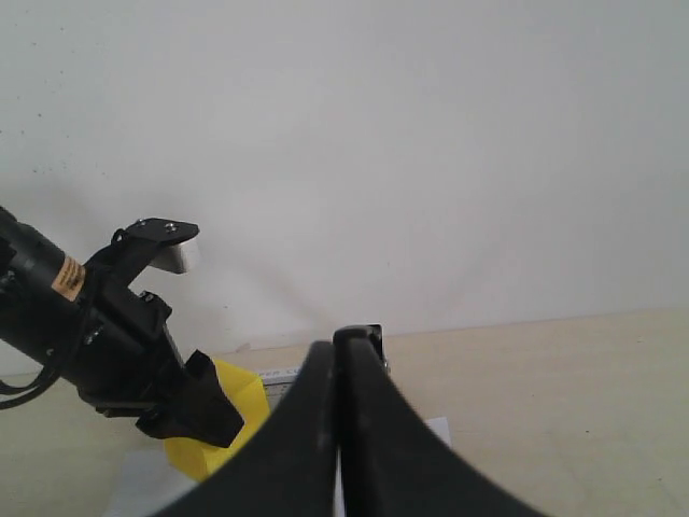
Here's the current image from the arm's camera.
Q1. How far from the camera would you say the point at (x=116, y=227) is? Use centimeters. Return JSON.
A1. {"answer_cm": 67.4}

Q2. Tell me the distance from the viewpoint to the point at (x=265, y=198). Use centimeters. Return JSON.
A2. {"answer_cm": 64.7}

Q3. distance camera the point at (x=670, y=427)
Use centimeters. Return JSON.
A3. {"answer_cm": 45.6}

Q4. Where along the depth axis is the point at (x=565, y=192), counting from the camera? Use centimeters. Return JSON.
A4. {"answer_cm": 61.7}

